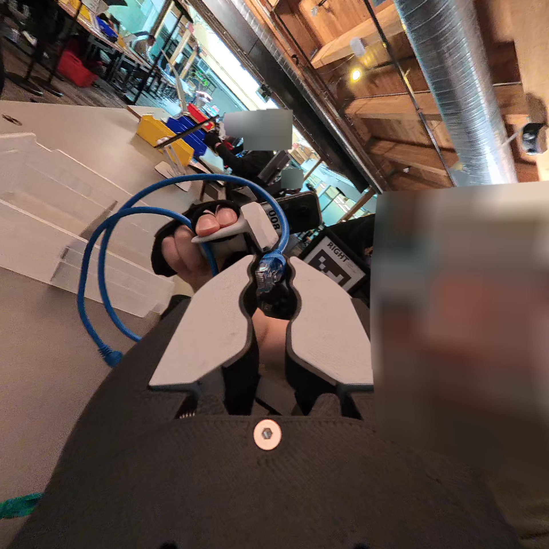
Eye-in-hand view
What distance is there between the counter @ [44, 386] and the surface at [248, 354]? No need to be exact. -> Close to 31 centimeters.
I want to know how far the counter @ [44, 386] is from the camera. No need to be exact. -> The counter @ [44, 386] sits about 25 centimeters away.
What distance separates the surface at [193, 142] from the surface at [231, 210]? No need to be exact. -> Somewhere around 189 centimeters.
